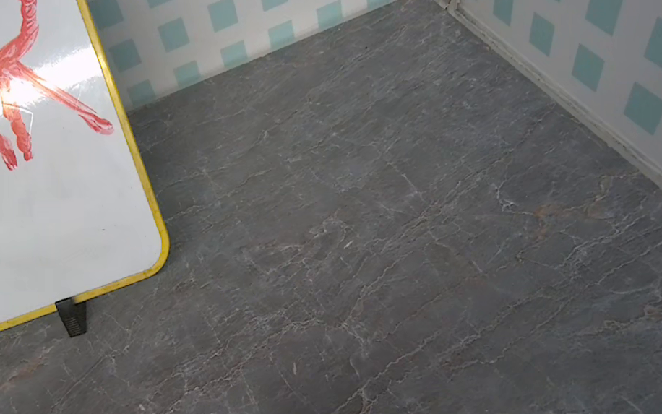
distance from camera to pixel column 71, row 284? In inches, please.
It's about 13.4 inches away.
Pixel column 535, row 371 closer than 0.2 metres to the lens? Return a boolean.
False
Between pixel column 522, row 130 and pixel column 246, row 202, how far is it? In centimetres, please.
Close to 22.6 centimetres.
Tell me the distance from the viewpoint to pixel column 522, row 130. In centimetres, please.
Roughly 44.2 centimetres from the viewpoint.
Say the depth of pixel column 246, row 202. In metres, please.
About 0.421 metres from the camera.
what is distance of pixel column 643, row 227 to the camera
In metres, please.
It's 0.373 metres away.
